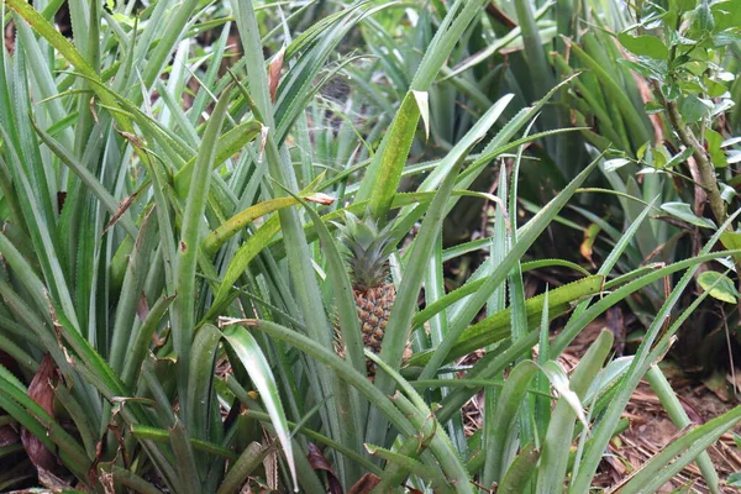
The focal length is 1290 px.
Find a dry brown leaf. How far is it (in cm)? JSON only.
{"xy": [276, 73], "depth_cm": 182.8}
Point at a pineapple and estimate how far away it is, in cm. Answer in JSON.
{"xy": [369, 277], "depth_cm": 179.1}
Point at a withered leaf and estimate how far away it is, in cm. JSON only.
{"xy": [47, 404], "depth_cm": 192.8}
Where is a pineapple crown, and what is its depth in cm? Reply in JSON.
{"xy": [366, 250], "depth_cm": 175.0}
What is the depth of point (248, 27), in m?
1.691
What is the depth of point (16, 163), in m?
1.911
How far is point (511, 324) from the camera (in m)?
1.780
